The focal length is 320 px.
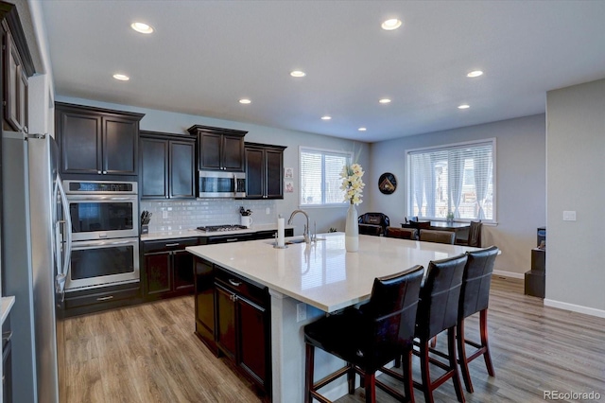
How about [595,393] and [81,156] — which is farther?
[81,156]

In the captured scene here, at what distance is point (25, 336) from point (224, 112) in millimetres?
3962

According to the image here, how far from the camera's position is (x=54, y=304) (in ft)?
5.57

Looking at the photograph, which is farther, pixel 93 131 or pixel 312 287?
pixel 93 131

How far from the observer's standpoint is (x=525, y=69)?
3.26m

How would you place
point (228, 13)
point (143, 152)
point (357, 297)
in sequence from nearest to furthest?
point (357, 297)
point (228, 13)
point (143, 152)

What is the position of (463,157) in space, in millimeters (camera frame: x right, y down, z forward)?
(3060, -834, 6090)

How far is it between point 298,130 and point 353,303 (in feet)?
16.7

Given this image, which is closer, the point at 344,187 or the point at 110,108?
the point at 344,187

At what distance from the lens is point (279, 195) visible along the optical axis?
19.1 feet

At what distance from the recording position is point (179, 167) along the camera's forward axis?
463cm

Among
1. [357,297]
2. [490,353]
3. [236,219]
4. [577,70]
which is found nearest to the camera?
[357,297]

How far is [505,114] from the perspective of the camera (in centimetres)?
516

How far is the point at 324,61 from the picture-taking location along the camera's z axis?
307cm

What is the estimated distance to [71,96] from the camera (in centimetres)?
407

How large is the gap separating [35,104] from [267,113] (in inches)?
118

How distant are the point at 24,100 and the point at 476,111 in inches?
211

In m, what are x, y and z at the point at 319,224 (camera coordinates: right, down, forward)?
(0.38, 0.50, 6.90)

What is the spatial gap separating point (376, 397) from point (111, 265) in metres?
3.37

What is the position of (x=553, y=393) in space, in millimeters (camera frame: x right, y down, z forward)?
(1785, 1361, 2281)

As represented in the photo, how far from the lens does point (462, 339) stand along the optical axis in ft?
7.68

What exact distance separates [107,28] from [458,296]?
3250mm

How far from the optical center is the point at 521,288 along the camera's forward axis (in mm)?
4812
